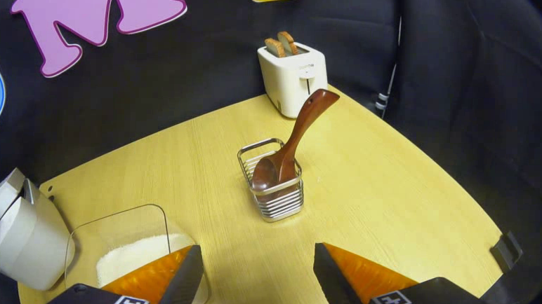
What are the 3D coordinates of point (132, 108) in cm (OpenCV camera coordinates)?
(-37.7, -14.0, 52.6)

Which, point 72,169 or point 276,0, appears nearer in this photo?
point 276,0

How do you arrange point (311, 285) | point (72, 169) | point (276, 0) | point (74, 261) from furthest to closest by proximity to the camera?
point (72, 169) → point (276, 0) → point (74, 261) → point (311, 285)

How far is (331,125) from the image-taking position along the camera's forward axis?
1.732 feet

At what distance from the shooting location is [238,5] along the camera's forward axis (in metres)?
0.436

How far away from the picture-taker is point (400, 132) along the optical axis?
743 millimetres

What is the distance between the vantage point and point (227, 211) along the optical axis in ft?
1.282

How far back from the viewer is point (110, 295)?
5.9 cm

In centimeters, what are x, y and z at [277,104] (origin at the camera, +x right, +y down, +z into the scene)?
(1.9, -14.5, 58.9)

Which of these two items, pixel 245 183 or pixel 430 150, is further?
pixel 430 150

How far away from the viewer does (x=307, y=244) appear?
0.320 meters

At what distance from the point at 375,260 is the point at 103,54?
687 millimetres

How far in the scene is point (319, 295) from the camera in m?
0.251

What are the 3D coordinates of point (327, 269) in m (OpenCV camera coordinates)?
(0.035, 0.077, 0.113)

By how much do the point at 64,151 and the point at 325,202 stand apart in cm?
75.3

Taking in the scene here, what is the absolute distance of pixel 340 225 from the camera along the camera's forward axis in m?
0.335

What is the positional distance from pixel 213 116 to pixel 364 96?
54.6 cm

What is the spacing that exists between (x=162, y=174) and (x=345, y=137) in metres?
0.435

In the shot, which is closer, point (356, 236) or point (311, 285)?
point (311, 285)

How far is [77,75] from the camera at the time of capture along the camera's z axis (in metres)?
0.350

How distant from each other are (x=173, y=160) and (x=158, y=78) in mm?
245

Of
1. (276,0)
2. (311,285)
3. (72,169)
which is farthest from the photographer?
(72,169)

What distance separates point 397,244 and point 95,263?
0.566 metres
